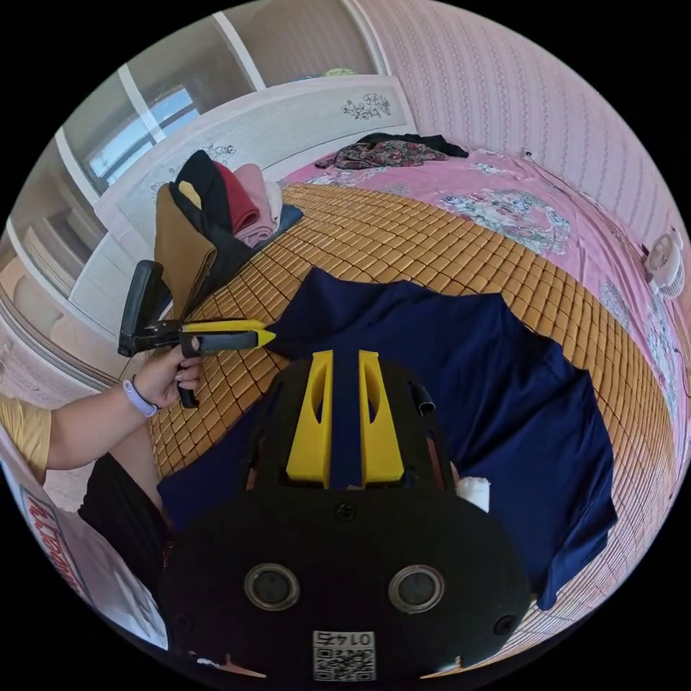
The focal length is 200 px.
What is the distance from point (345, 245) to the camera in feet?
1.17

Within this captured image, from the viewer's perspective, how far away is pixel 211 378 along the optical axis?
0.29 meters

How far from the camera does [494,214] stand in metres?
0.33

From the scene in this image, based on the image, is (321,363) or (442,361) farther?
(442,361)

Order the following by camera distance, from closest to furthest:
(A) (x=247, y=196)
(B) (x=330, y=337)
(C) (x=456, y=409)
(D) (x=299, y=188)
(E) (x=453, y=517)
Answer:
(E) (x=453, y=517) < (C) (x=456, y=409) < (B) (x=330, y=337) < (A) (x=247, y=196) < (D) (x=299, y=188)

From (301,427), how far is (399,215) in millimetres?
462

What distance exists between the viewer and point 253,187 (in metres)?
0.38

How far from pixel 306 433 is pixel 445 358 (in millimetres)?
193

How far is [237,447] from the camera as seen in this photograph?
22.3cm

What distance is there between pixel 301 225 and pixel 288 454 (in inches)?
20.78

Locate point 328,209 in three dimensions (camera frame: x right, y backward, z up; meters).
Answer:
(-0.048, -0.459, 0.383)

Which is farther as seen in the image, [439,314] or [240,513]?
[439,314]

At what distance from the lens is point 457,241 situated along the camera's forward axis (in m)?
0.31

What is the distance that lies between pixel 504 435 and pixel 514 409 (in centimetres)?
3.2

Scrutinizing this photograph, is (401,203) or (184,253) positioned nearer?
(184,253)

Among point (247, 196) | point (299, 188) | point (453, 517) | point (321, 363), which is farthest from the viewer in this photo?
point (299, 188)

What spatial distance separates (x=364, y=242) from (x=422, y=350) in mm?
245

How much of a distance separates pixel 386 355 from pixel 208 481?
0.30 m

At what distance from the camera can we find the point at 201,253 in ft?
0.97

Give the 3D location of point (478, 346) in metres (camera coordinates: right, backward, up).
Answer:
(0.155, -0.207, 0.007)

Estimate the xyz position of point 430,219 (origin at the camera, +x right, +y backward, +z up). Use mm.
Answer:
(175, -347, 277)

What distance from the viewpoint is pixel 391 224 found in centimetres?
35.8

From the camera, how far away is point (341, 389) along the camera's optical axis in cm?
23.0
